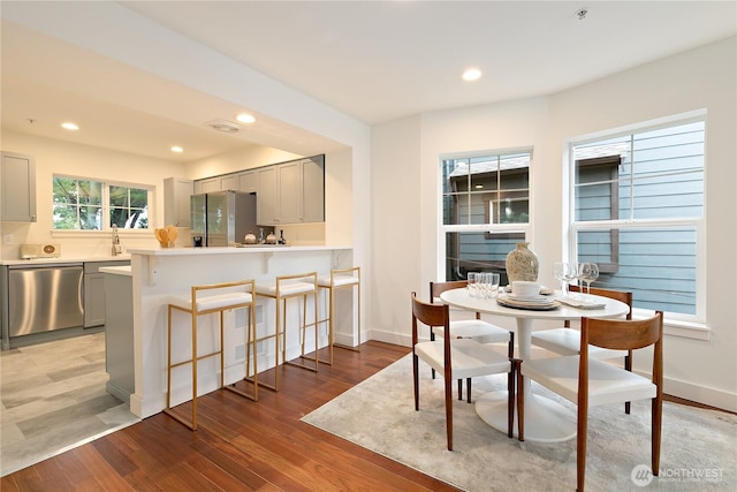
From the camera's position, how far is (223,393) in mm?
2684

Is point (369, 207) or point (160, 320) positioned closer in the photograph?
point (160, 320)

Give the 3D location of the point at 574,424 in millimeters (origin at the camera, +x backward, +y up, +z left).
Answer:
(-2109, -1110, -1278)

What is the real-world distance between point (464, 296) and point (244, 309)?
1888 mm

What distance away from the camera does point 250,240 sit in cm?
410

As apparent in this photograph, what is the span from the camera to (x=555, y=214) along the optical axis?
10.6 feet

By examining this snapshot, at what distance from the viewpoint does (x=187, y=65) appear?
2299 mm

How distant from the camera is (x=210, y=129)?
10.3ft

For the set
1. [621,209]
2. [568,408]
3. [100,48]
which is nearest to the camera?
[100,48]

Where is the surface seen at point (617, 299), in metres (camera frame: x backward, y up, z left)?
(-2.40, -0.37, -1.76)

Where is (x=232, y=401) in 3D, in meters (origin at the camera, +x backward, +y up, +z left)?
(-2.54, -1.16, 1.02)

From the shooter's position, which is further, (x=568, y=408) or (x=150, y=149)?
(x=150, y=149)

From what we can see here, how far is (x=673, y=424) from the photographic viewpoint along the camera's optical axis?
2.18m

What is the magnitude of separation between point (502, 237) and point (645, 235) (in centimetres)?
117

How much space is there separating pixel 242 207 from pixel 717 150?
4924 millimetres

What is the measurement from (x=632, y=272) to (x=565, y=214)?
2.41 ft

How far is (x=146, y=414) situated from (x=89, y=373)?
4.10 ft

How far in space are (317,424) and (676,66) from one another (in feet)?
12.1

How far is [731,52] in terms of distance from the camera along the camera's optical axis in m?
2.35

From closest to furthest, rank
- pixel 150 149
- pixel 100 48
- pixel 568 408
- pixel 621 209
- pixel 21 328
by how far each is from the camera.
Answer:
pixel 100 48 → pixel 568 408 → pixel 621 209 → pixel 21 328 → pixel 150 149

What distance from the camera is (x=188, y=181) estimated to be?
19.1 ft

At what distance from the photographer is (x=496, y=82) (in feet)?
9.80
